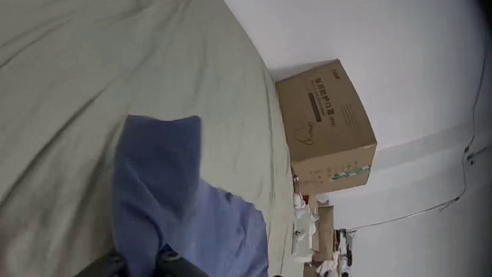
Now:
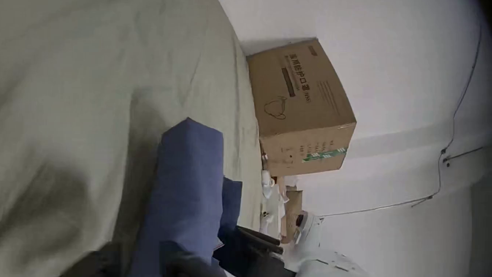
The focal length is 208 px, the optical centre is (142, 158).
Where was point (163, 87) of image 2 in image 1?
[220, 153]
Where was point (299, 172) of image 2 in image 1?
[328, 189]
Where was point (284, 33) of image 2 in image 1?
[308, 58]
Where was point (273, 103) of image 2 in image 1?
[301, 128]
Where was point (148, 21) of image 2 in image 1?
[207, 100]
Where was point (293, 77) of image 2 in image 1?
[318, 102]
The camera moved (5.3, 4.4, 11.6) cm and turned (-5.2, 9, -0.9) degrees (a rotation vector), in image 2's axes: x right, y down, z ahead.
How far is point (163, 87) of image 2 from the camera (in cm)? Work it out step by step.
Same point in image 1: (220, 153)
Lens distortion: small
Corrected for the turn = (220, 153) rotated by (5.2, -9, 0.9) degrees = (185, 136)
Parallax in y = 136 − 87 = 49 px
Pixels from centre = 136 − 158 = -22 px
Depth = (focal length × move down − pixels from centre × move ahead) / parallax = (208 × 4.4 − (-22) × 11.6) / 49 = (915.2 − (-255.2)) / 49 = 1170.4 / 49 = 23.9 cm
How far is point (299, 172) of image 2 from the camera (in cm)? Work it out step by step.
Same point in image 1: (328, 189)
Lens distortion: too large to triangulate
Depth ≈ 105.8 cm
